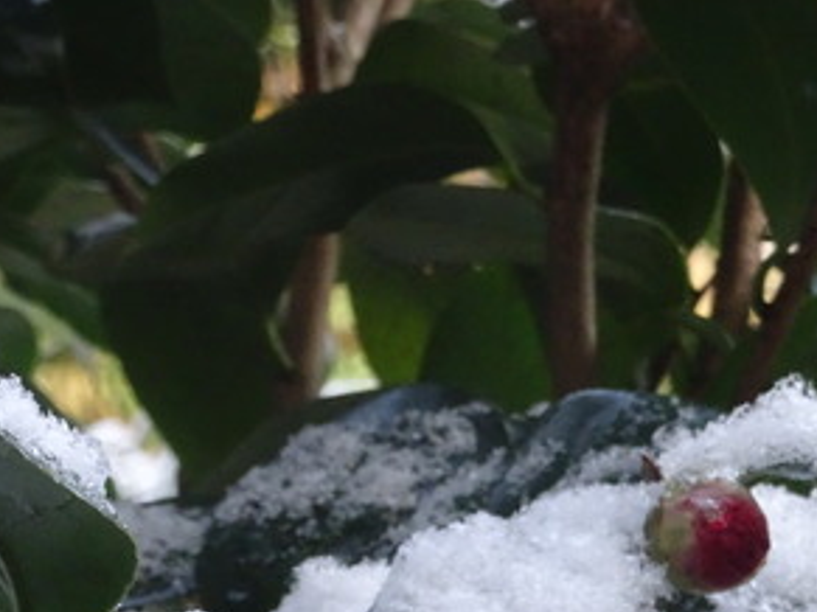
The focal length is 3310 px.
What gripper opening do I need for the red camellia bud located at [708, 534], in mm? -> 17 millimeters
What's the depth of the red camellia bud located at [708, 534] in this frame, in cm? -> 45.4 centimeters
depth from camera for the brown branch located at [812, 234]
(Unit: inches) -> 21.4 inches
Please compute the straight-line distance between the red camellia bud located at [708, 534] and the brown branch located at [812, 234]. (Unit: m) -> 0.105 meters
